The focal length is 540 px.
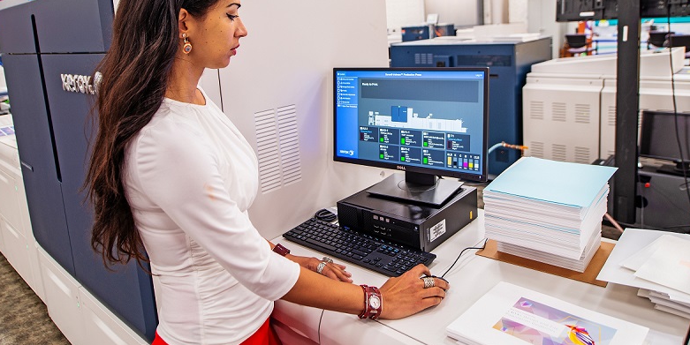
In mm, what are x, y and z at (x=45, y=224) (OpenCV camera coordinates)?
(-1203, 209, 2184)

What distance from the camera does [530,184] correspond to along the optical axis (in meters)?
1.31

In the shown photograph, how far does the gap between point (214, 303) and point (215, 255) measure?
200mm

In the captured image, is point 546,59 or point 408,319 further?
point 546,59

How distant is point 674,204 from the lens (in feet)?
8.64

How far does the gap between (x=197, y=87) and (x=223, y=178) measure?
24 cm

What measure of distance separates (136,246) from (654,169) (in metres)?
2.70

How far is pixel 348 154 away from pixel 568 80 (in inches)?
85.5

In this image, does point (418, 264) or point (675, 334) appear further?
point (418, 264)

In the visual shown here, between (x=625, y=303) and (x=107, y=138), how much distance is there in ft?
3.51

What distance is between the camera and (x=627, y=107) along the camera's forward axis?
2.78 metres

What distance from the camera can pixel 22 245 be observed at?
2.79 m

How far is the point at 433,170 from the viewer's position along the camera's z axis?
1504mm

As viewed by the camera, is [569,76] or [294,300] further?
[569,76]

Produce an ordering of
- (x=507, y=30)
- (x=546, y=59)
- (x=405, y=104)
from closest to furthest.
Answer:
(x=405, y=104), (x=546, y=59), (x=507, y=30)

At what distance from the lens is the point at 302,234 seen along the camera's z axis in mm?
1586

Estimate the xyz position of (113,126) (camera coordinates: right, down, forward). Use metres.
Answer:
(-0.41, -0.08, 0.96)

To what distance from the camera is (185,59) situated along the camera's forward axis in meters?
1.02

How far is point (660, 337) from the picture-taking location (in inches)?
39.5

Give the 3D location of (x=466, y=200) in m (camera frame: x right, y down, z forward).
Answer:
(0.35, 0.08, 1.57)

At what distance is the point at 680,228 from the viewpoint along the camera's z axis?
258 cm

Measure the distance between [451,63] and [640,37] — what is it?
135 cm

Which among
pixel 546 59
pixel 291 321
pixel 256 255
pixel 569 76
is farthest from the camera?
pixel 546 59
